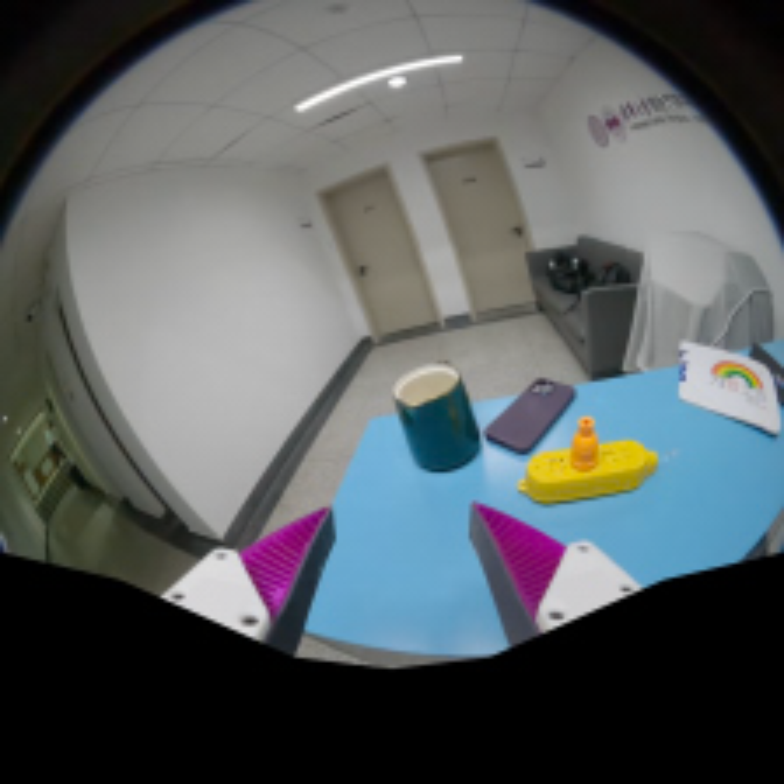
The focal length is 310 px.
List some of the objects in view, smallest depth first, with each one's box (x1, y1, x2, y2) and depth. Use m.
1. orange plastic bottle: [570, 416, 598, 472], 0.265 m
2. yellow plastic toy: [518, 416, 658, 504], 0.268 m
3. teal ceramic mug: [392, 364, 480, 472], 0.351 m
4. purple smartphone: [483, 378, 574, 452], 0.403 m
5. gray sofa: [528, 234, 644, 378], 1.413 m
6. black bag: [595, 262, 630, 287], 1.607 m
7. black bag: [546, 252, 595, 294], 2.110 m
8. beige door: [427, 144, 536, 315], 2.855 m
9. beige door: [322, 172, 438, 336], 3.107 m

